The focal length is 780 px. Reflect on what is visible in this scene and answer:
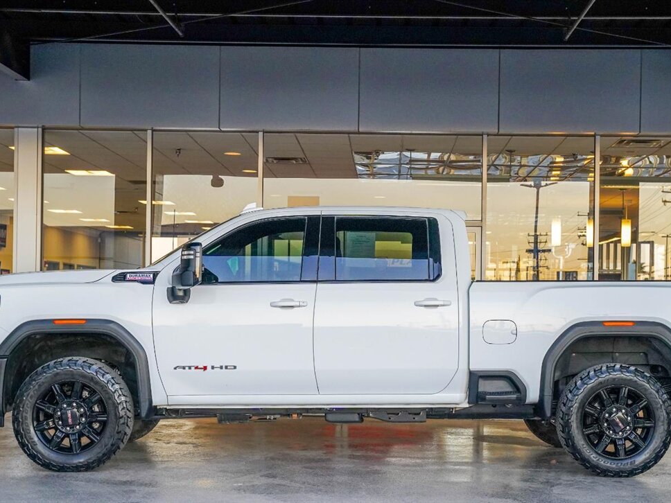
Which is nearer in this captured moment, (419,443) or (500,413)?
(500,413)

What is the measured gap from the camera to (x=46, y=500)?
5407 millimetres

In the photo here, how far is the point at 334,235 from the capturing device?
6118 millimetres

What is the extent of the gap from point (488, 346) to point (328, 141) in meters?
4.82

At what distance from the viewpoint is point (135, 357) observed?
5.95 metres

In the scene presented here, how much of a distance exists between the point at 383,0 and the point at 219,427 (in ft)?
17.1

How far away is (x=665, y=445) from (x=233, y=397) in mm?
3278

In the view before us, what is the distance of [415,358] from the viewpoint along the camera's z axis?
5.81 m

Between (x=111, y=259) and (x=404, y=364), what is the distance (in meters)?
5.44

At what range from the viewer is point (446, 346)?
5805 mm

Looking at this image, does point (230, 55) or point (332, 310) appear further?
point (230, 55)

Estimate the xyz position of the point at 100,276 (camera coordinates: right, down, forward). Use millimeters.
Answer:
(-1817, 190, 6140)

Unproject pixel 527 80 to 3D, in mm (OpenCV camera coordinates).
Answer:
(2364, -2108, 9557)

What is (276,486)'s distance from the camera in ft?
19.1

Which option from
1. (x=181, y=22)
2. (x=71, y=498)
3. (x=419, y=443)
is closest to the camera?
(x=71, y=498)

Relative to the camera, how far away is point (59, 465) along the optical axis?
6.03m

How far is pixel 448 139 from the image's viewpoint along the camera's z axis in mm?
9874

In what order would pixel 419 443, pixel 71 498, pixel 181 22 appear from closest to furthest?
pixel 71 498 → pixel 419 443 → pixel 181 22

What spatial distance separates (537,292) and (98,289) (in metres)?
3.33

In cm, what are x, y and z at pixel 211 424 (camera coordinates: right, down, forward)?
(-138, 194, 886)

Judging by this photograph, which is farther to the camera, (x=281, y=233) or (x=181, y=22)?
(x=181, y=22)

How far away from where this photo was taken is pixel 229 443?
7.66 metres

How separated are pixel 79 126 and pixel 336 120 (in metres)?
3.18
